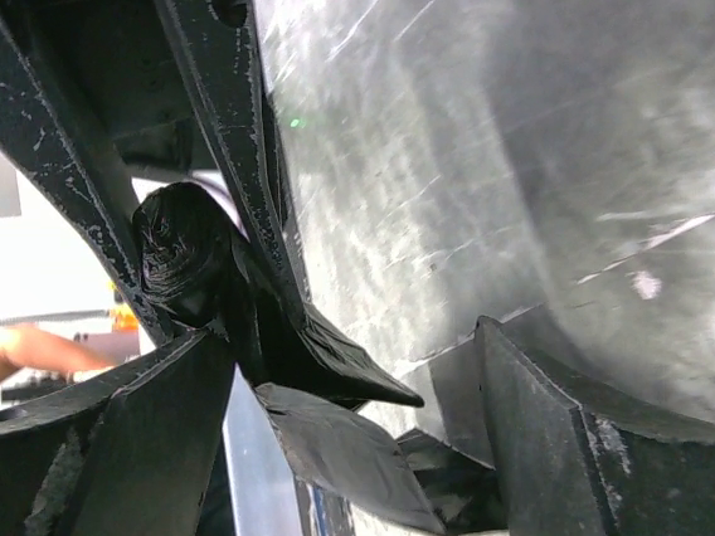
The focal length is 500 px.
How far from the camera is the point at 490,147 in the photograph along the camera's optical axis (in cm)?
17.4

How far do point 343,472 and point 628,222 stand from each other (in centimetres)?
9.9

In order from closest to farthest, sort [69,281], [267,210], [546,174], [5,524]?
[5,524] < [267,210] < [546,174] < [69,281]

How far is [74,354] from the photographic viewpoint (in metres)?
1.02

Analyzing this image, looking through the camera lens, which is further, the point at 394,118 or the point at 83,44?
the point at 394,118

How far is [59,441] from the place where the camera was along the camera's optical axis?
68 millimetres

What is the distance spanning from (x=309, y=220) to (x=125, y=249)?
0.25m

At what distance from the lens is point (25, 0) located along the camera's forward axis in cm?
10.9

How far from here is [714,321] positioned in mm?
107

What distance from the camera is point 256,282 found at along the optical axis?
0.13 m

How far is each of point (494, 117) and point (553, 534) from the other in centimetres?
13.1

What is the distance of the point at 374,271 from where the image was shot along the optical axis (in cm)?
26.7

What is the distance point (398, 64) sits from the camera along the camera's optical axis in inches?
9.03

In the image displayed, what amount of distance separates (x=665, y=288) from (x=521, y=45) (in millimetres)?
88

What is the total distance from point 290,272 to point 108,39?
0.07 metres

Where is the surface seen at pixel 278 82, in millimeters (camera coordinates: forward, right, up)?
(412, -65, 154)

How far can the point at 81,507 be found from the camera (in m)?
0.07

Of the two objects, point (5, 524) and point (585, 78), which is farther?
point (585, 78)

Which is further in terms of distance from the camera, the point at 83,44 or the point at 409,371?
the point at 409,371

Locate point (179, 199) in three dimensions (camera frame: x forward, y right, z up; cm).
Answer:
(11.9, -4.2, 1.6)

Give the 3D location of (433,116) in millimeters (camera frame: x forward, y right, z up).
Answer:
(205, 32, 63)

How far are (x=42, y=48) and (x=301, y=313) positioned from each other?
0.08 meters

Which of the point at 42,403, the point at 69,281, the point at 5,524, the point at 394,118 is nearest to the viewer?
the point at 5,524
